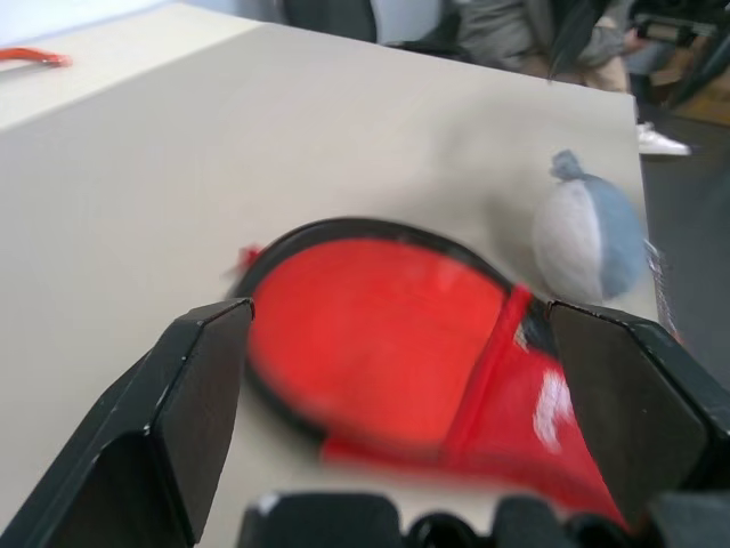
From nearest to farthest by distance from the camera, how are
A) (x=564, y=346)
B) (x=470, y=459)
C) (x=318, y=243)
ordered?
(x=564, y=346) → (x=470, y=459) → (x=318, y=243)

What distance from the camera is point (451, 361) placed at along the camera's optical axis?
0.225 metres

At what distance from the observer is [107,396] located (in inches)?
2.45

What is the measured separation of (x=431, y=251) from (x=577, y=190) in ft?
0.320

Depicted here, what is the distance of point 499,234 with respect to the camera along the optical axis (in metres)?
0.332

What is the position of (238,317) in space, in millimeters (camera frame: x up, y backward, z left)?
(-9, -94, 26)

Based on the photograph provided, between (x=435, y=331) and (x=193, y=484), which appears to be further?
(x=435, y=331)

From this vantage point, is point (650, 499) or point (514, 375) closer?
point (650, 499)

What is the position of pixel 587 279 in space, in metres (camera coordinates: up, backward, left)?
(-0.002, -0.263, -0.131)

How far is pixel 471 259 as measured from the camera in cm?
27.7

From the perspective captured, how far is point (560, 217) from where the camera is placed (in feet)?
0.903

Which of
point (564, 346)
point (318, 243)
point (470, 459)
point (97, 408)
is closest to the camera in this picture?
point (97, 408)

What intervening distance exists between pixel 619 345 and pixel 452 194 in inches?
12.00

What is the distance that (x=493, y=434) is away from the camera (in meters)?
0.200

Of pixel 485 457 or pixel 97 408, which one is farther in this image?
pixel 485 457

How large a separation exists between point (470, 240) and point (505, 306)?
0.086 metres

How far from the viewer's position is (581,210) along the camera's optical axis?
26.7 cm

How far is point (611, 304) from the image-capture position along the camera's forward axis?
0.919ft

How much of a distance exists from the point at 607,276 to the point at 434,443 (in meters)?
0.147

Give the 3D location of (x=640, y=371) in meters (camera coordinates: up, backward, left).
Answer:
(-0.015, -0.070, -0.044)

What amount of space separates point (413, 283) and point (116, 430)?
0.695 ft

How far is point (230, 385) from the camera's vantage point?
0.086 metres

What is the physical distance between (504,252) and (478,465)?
16.8 centimetres
